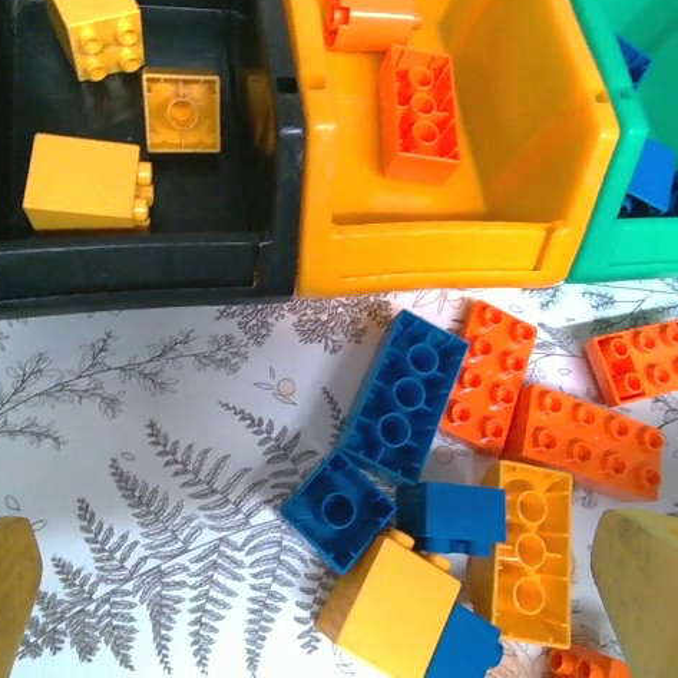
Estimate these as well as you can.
Would cropping away the left half of this picture keep the red-orange lego at (502, 340) in view? yes
Which should a helper touch first if told to work through the objects from right to left in this photo, the red-orange lego at (502, 340) or the small blue brick at (336, 509)? the red-orange lego
